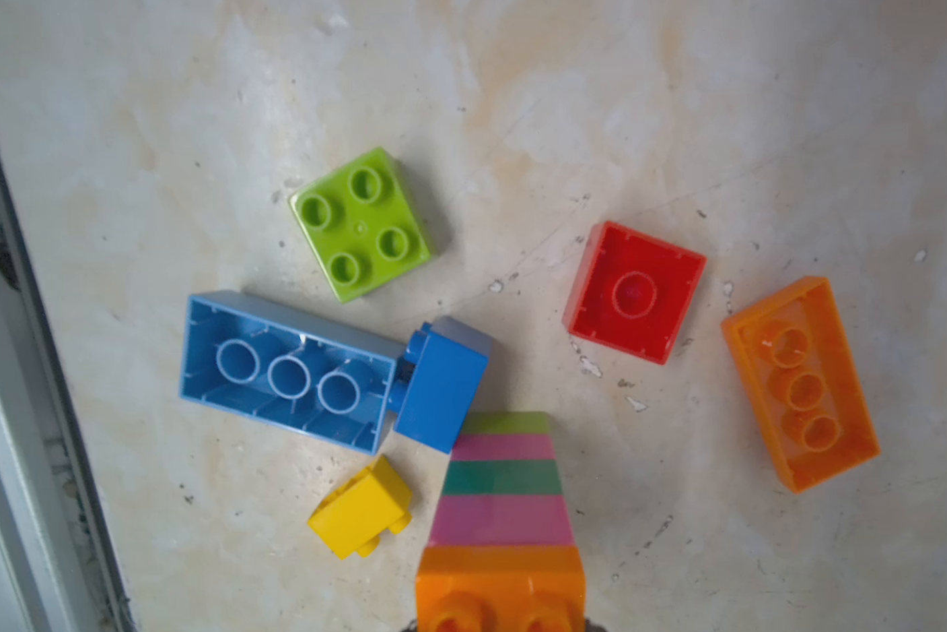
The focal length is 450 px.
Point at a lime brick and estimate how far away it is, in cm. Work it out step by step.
Location: (355, 213)
Edge pixels: (313, 250), (408, 201)
Size in the image = sqrt((408 - 313)^2 + (250 - 201)^2) = 107 px
Physical size ≈ 3.2 cm
Distance = focal length * physical size / size in the image = 450 * 3.2 / 107 = 13.5 cm
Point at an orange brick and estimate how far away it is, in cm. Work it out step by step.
Location: (785, 336)
Edge pixels: (771, 296), (840, 472)
Size in the image = sqrt((840 - 771)^2 + (472 - 296)^2) = 189 px
Physical size ≈ 6.5 cm
Distance = focal length * physical size / size in the image = 450 * 6.5 / 189 = 15.5 cm
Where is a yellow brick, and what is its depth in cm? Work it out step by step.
Location: (363, 508)
Edge pixels: (325, 542), (404, 483)
Size in the image = sqrt((404 - 325)^2 + (542 - 483)^2) = 99 px
Physical size ≈ 3.5 cm
Distance = focal length * physical size / size in the image = 450 * 3.5 / 99 = 15.9 cm
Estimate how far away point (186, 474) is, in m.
0.177
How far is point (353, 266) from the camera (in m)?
0.138
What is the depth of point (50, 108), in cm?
14.5
